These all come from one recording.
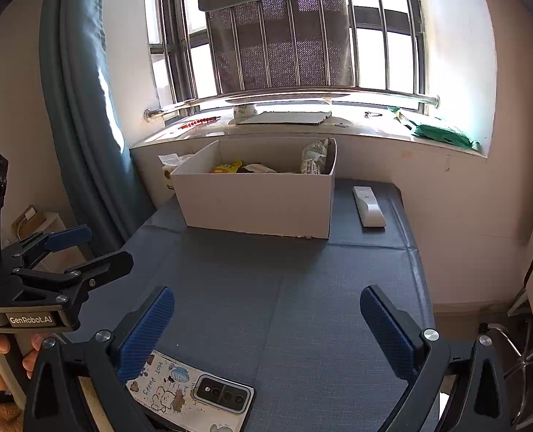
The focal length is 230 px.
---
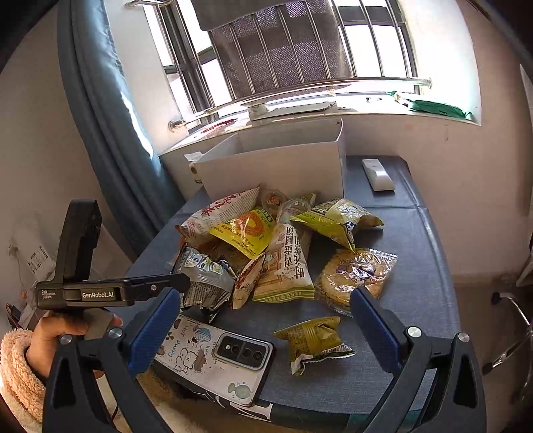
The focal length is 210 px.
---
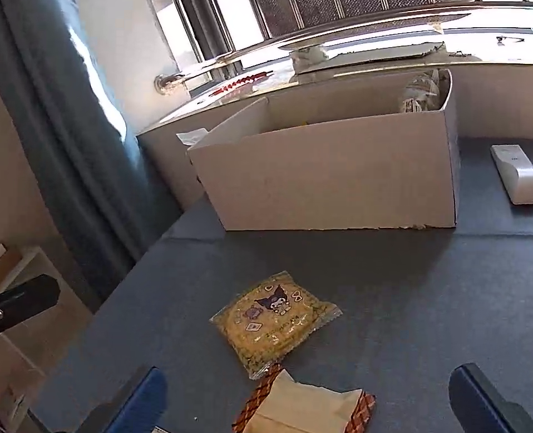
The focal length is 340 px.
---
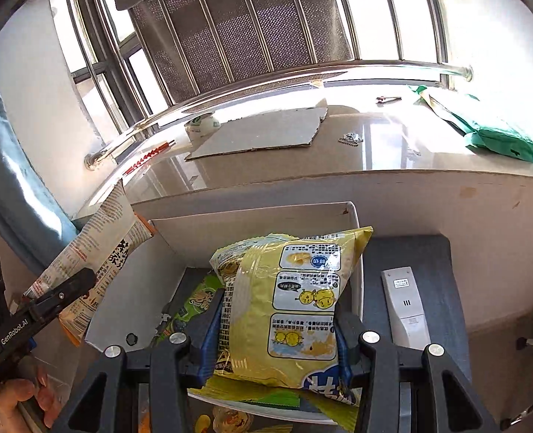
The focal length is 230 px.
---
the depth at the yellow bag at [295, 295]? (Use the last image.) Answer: 8.6 centimeters
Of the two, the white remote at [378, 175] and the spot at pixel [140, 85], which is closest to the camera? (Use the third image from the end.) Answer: the white remote at [378, 175]
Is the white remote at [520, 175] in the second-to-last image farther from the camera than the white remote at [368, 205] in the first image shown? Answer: no
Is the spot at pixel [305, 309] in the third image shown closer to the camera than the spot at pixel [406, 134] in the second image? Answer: yes
